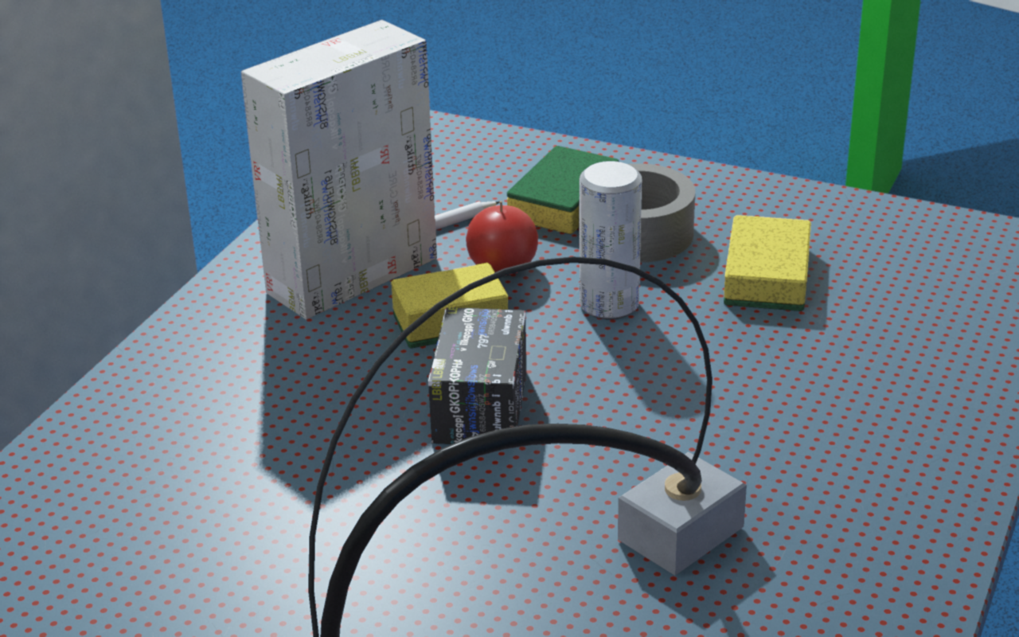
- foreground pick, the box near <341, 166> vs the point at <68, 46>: The box near <341, 166>
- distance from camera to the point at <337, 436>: 106 cm
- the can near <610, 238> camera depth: 152 cm
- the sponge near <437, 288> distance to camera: 155 cm
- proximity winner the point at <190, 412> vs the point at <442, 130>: The point at <190, 412>
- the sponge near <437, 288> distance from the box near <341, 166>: 13 cm
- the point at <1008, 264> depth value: 163 cm
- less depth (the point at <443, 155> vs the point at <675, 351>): The point at <675, 351>
